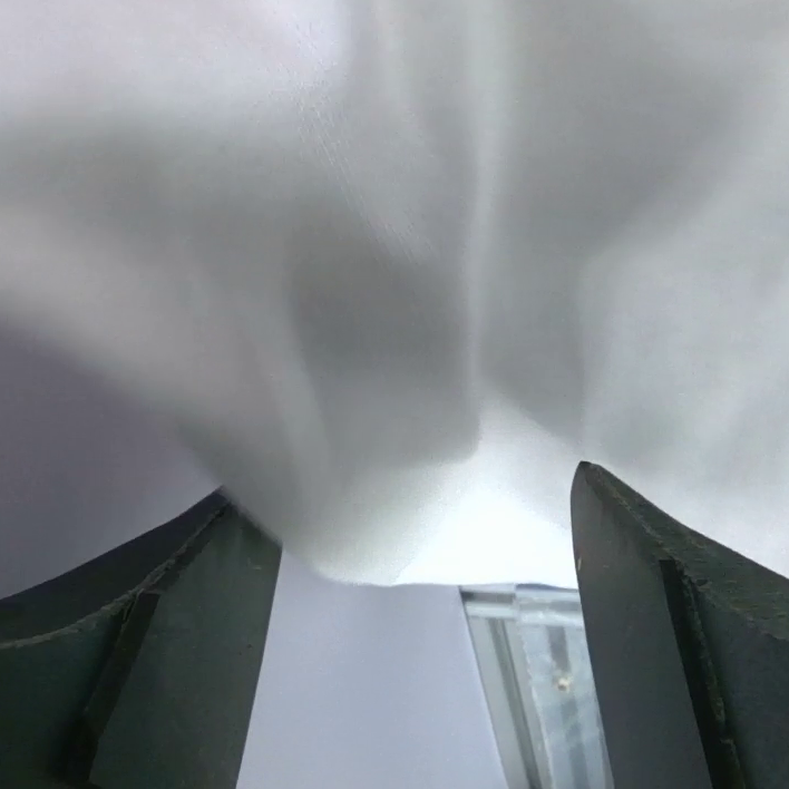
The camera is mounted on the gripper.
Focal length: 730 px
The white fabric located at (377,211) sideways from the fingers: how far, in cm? Left 1.1 cm
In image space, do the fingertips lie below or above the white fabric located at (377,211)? Below
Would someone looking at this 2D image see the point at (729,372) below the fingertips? No
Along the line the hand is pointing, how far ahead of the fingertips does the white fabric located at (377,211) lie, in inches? 1.4 in
